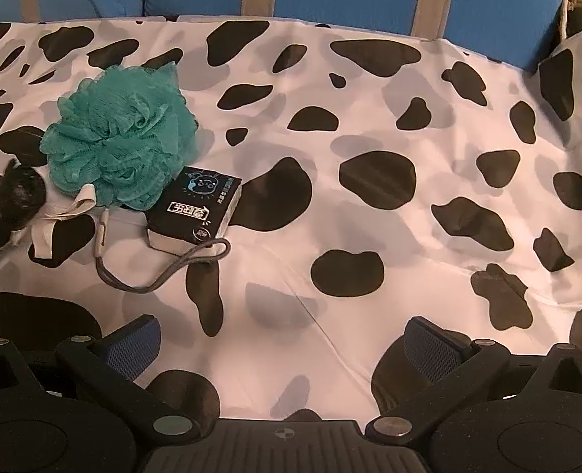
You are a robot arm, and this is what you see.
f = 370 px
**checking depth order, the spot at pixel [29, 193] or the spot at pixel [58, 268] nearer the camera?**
spot at pixel [29, 193]

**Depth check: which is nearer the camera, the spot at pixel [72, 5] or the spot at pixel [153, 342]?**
spot at pixel [153, 342]

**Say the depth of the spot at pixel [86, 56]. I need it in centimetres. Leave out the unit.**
41.2

